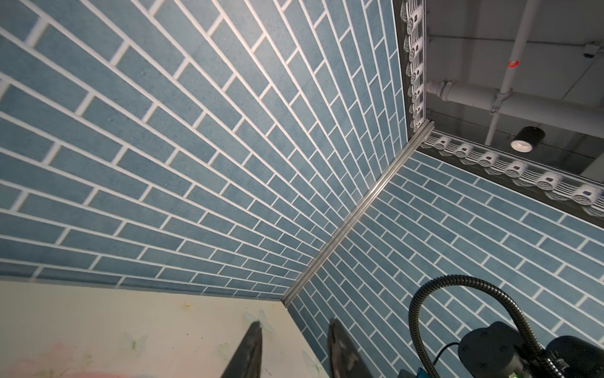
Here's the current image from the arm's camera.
[INFO] depth at pixel column 328, row 252: 0.93 m
[INFO] sensor-to-pixel column 449, row 137 distance: 0.83 m
[INFO] line length pixel column 449, row 137 to pixel column 225, row 87: 0.86 m
[INFO] proximity winner pixel column 225, row 87 vs pixel column 323, row 81: pixel column 225, row 87
[INFO] depth to pixel column 407, row 175: 0.87 m
[INFO] depth at pixel column 225, row 312: 0.61 m
